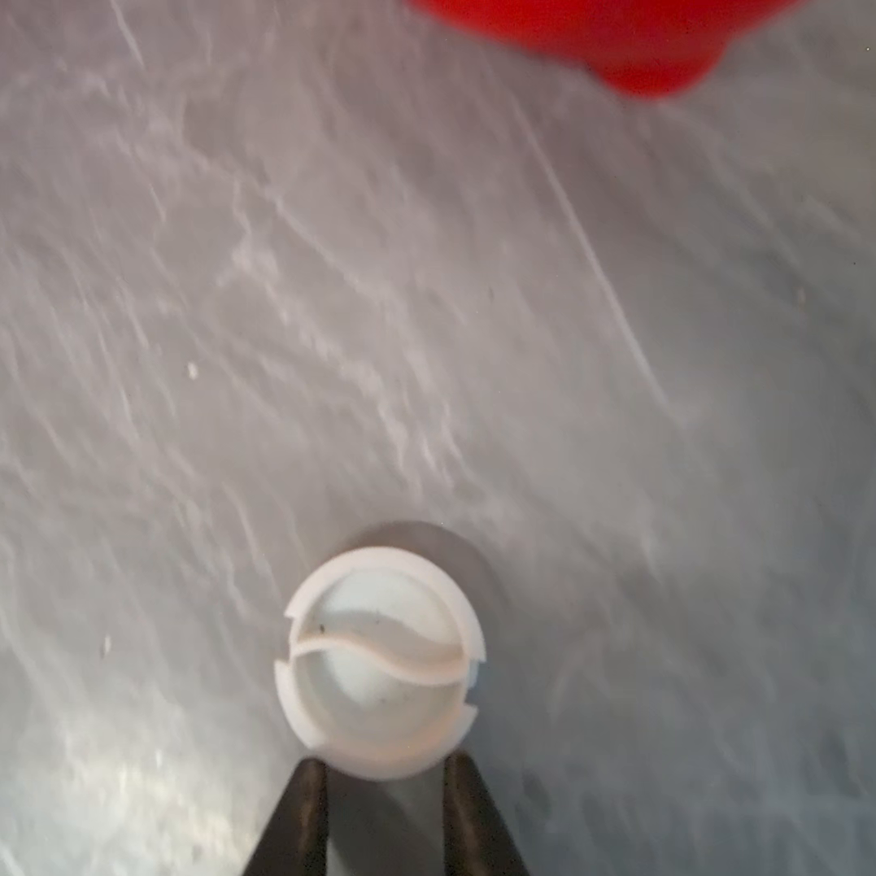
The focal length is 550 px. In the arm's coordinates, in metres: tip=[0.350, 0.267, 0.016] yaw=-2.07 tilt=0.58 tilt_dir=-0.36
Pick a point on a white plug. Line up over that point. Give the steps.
White plug: pixel (383, 664)
Spot straight below the gripper: (389, 786)
Gap right in the picture: about -0.001 m
Gap up in the picture: about 0.020 m
Picture right, in the arm's axes = (cos(yaw), sin(yaw)) = (cos(-2.07), sin(-2.07)) = (-0.479, -0.878)
Picture up, in the arm's axes = (-sin(yaw), cos(yaw)) = (0.878, -0.479)
Move = gap right * picture right + gap up * picture up = -0.001 * (-0.479, -0.878) + 0.020 * (0.878, -0.479) = (0.018, -0.009) m
Goal = tip + move = (0.350, 0.267) + (0.018, -0.009) = (0.368, 0.258) m
Distance to move = sqrt(0.018^2 + (-0.009)^2) = 0.02012 m
Lined up before the move (within 0.02 m)? 0.02012 >= 0.02, so no
